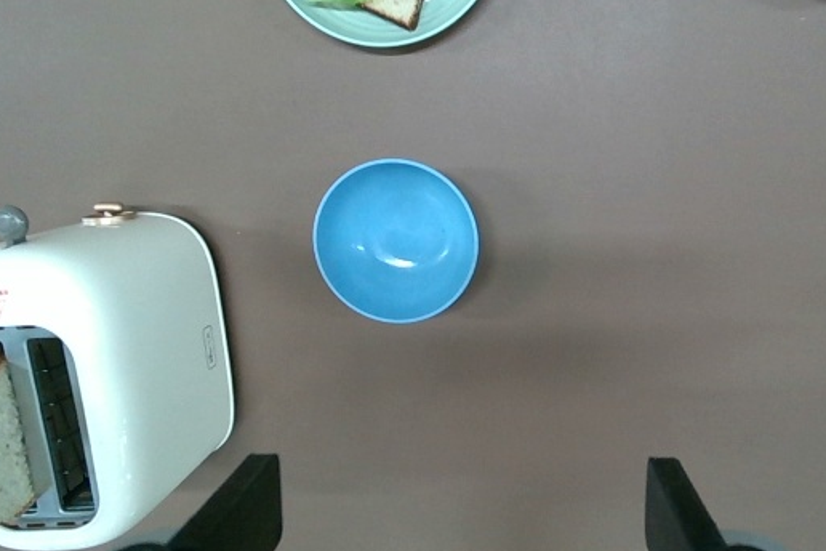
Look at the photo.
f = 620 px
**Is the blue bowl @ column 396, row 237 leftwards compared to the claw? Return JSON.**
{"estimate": true}

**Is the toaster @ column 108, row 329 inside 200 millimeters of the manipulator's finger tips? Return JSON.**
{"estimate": false}

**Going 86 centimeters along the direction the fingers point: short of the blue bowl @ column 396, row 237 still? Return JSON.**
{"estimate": false}

